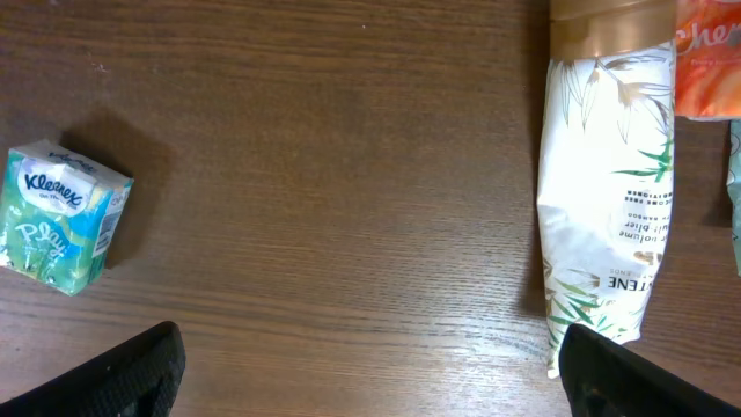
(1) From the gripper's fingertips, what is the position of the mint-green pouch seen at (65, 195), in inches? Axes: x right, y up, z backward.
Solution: (-6.3, 1.6, -4.0)
